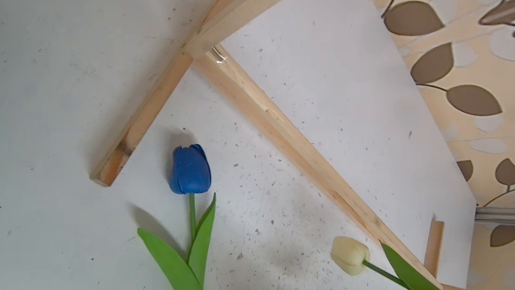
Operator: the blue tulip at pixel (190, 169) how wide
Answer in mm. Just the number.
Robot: 33
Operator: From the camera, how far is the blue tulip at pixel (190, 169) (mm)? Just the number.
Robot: 257
